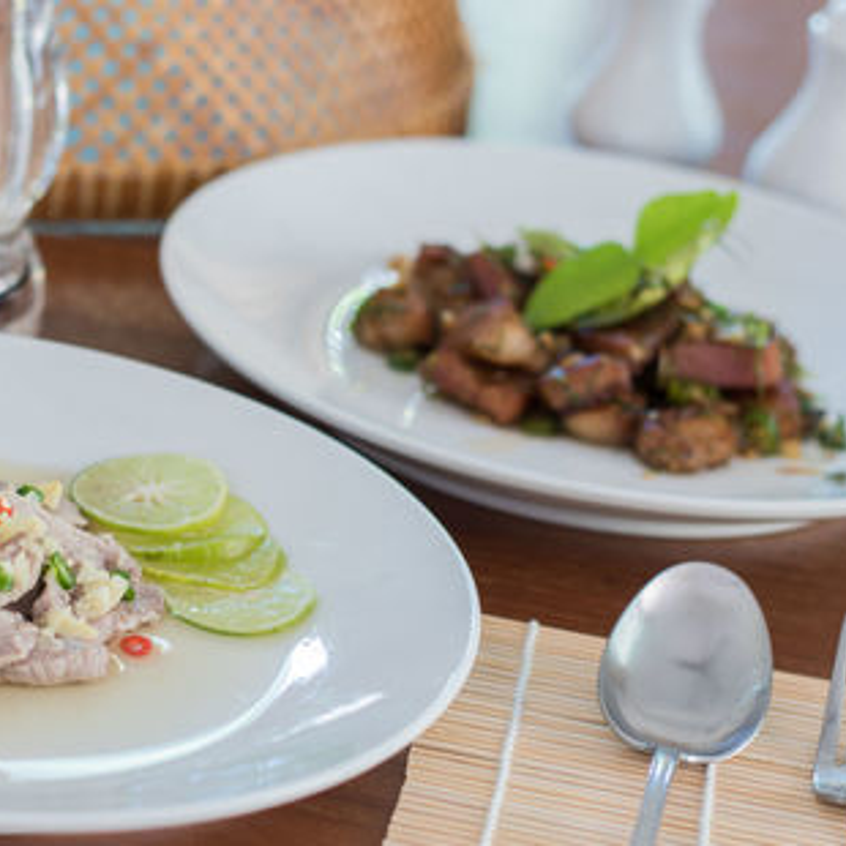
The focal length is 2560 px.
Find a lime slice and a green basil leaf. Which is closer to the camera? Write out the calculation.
Lime slice: pixel (151, 492), depth ~ 76.1 cm
Green basil leaf: pixel (582, 285), depth ~ 92.3 cm
Comparison: 76.1 < 92.3
Closer to the camera: lime slice
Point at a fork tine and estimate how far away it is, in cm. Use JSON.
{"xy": [836, 697], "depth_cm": 73.4}
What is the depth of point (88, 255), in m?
1.002
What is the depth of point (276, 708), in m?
0.677
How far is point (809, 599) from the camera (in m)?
0.830
